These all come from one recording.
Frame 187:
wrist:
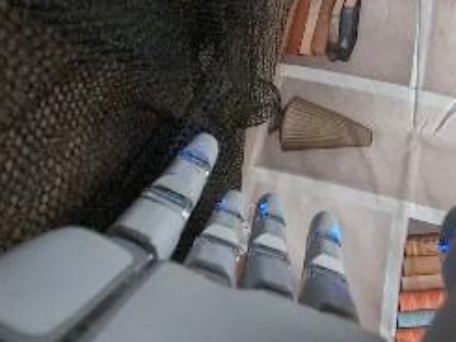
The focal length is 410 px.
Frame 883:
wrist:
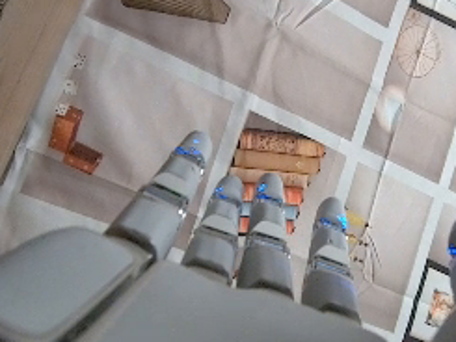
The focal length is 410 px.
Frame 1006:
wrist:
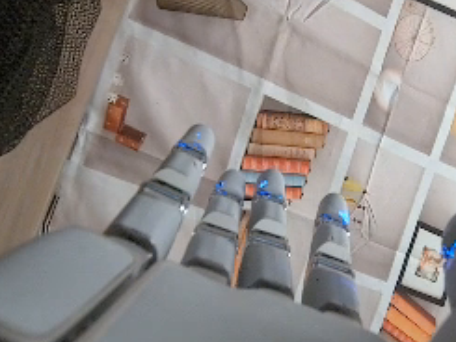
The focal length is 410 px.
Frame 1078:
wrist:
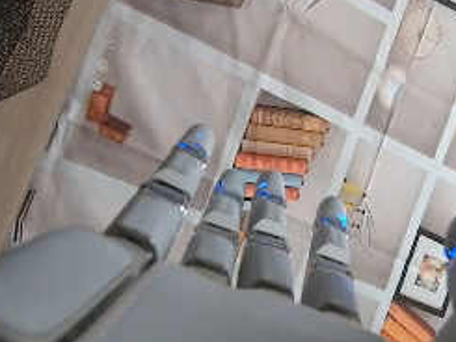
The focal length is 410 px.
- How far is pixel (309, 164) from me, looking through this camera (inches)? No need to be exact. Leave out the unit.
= 23
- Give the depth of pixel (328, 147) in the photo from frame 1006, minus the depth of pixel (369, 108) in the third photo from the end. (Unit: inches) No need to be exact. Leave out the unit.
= 3
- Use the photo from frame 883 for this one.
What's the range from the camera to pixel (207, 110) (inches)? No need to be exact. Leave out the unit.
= 20
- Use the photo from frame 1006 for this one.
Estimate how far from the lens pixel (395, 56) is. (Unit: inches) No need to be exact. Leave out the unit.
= 24
